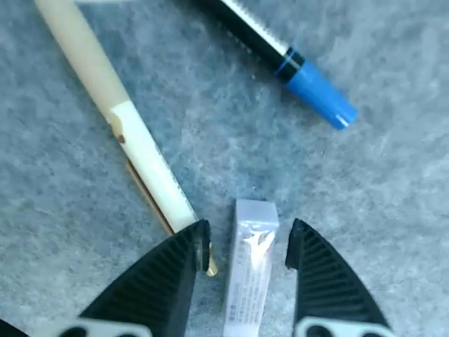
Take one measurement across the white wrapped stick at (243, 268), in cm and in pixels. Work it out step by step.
Actual span ~ 1.6 cm
Opposite edges: (229, 267), (270, 271)
Apparent span = sqrt((270 - 229)**2 + (271 - 267)**2) = 41 px
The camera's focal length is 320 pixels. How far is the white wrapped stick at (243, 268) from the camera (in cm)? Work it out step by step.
Distance = focal length * actual span / apparent span = 320 * 1.6 / 41 = 12.5 cm
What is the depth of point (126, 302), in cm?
8.4
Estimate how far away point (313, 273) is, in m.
0.096
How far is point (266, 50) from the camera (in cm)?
9.9
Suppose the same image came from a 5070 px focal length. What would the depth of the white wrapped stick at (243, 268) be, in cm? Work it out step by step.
Distance = focal length * actual span / apparent span = 5070 * 1.6 / 41 = 197.9 cm
